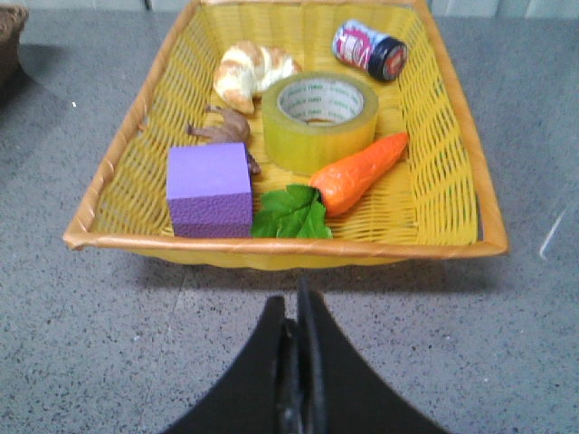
Q: left or right to line up w/ the orange carrot located at 342,181?
a: right
b: left
A: a
Q: Quick check: fingertips to the tape located at 320,115, along the approach axis, how far?
a: 2.307 m
b: 1.266 m
c: 0.694 m
d: 0.381 m
A: d
Q: left or right for the tape located at 320,115
a: left
b: right
A: b
Q: sideways move needed to align with the purple block located at 210,201?
a: right by 0.059 m
b: left by 0.059 m
A: b
Q: How close are the fingertips to the yellow basket located at 432,208, distance-wise?
a: 0.077 m
b: 0.269 m
c: 0.144 m
A: b
Q: Approach-axis distance from fingertips to the orange carrot located at 342,181, please.
a: 0.494 m
b: 0.705 m
c: 0.347 m
d: 0.243 m
A: d
